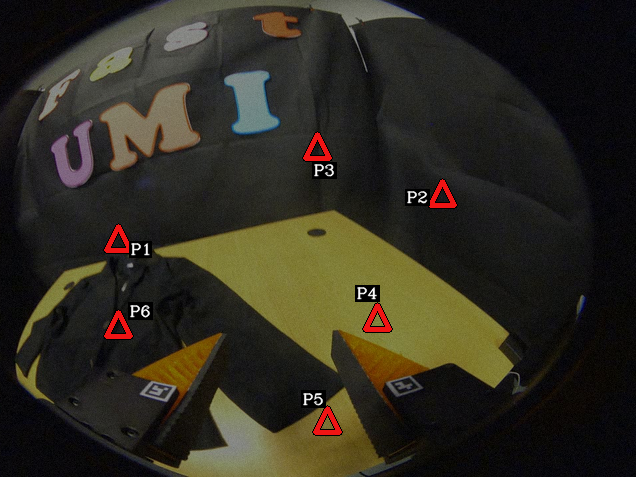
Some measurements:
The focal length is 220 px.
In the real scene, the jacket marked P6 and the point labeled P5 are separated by 394mm, point to point.
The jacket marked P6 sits 241mm from the camera.
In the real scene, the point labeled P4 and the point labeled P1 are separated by 929mm, point to point.
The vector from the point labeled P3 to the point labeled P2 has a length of 489mm.
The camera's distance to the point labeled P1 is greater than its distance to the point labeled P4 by 283mm.
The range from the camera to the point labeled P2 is 692mm.
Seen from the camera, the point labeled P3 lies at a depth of 727mm.
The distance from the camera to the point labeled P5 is 158mm.
